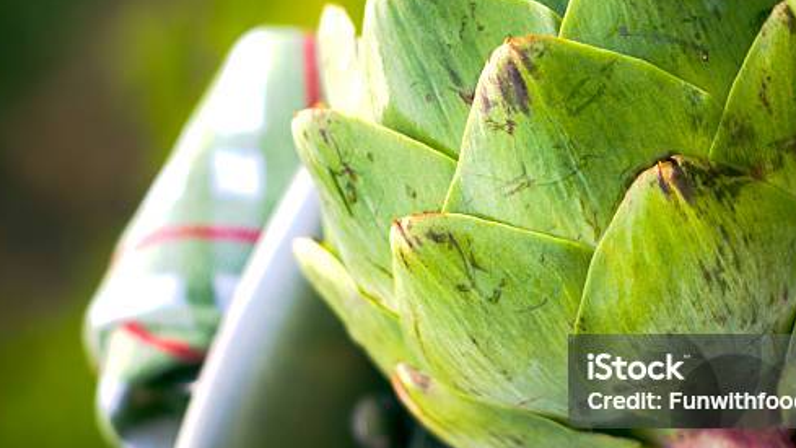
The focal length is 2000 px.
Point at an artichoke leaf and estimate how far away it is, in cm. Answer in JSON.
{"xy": [572, 136], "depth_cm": 33.2}
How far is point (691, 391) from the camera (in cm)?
35.1
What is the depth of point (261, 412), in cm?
42.0
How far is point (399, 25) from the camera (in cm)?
34.9
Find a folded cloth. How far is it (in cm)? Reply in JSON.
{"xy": [196, 243], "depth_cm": 47.9}
